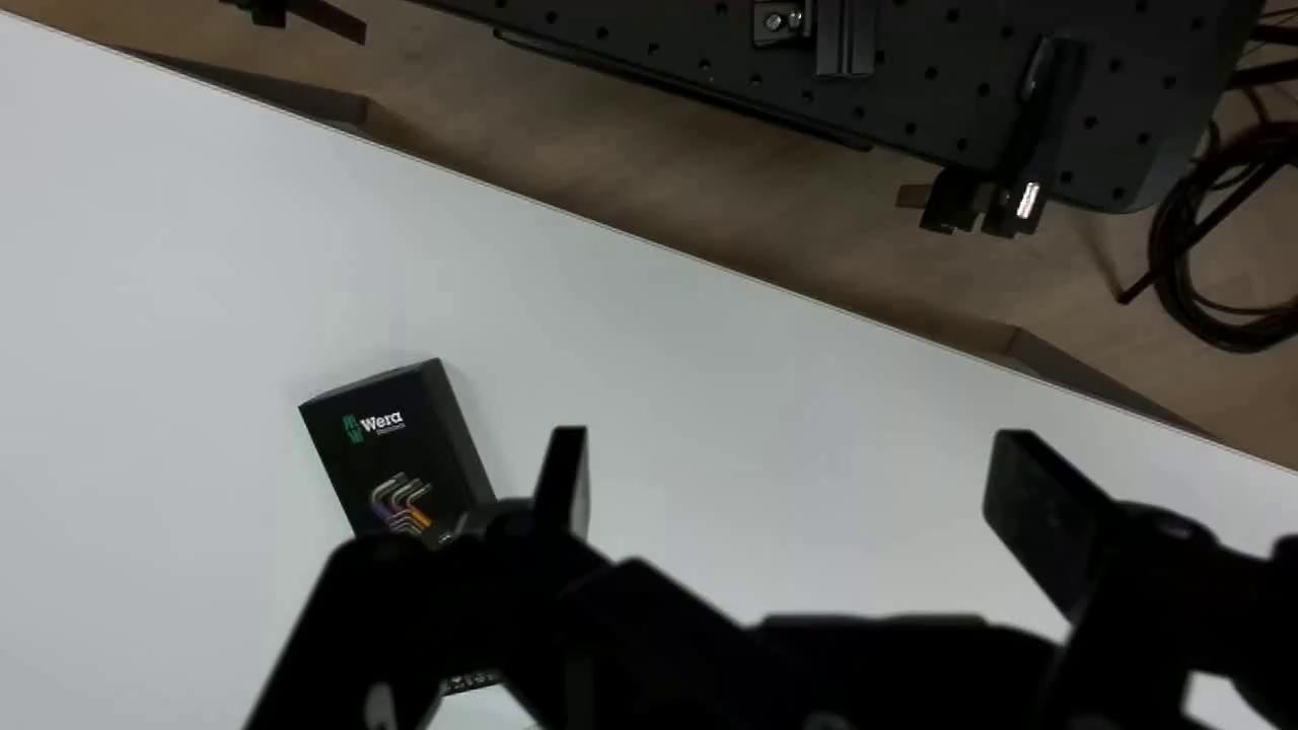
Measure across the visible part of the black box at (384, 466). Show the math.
True span: about 10.2 cm
Opposite edges: (334, 486), (469, 433)
Apparent span = sqrt((469 - 334)^2 + (486 - 433)^2) = 145 px
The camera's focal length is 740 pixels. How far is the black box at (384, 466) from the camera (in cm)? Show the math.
Distance = focal length * true span / apparent span = 740 * 10.2 / 145 = 52.1 cm
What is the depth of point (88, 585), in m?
0.60
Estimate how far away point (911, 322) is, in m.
1.25
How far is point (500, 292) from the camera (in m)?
0.51
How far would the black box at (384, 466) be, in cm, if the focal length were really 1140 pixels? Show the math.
Distance = focal length * true span / apparent span = 1140 * 10.2 / 145 = 80.2 cm
